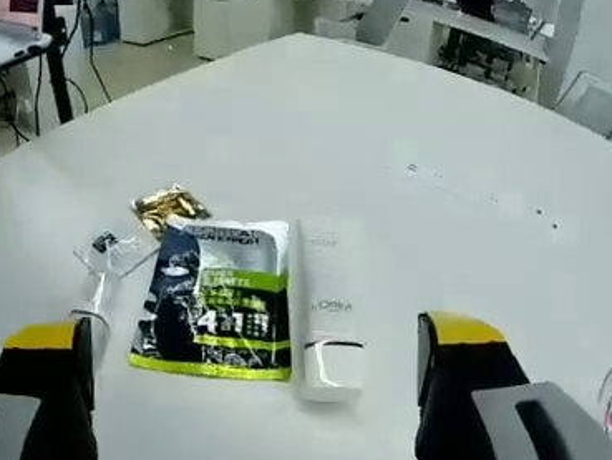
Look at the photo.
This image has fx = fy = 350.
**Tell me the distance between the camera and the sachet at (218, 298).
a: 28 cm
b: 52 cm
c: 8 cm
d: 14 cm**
a

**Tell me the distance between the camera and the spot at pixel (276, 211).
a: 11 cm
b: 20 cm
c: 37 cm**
c

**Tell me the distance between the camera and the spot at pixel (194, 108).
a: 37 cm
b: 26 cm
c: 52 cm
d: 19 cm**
c

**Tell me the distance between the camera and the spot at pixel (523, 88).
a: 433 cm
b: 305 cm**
b

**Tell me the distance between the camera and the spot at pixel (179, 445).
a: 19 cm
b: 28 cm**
a

